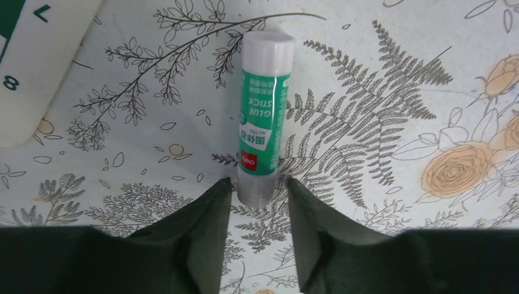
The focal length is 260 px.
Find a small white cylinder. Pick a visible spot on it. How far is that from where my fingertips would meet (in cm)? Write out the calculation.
Where the fingertips would meet: pixel (256, 183), depth ~ 14.9 cm
Small white cylinder: pixel (269, 46), depth ~ 9.3 cm
Forward = object depth - fingertip depth = 9.3 - 14.9 = -5.6 cm
Right of the fingertips ~ 0.5 cm
Down from the fingertips ~ -5.5 cm
Straight-line distance = sqrt(forward**2 + right**2 + down**2) = sqrt((-5.6)**2 + 0.5**2 + (-5.5)**2) = 7.9 cm
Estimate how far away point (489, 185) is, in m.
0.161
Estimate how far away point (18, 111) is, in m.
0.120
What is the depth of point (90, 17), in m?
0.099
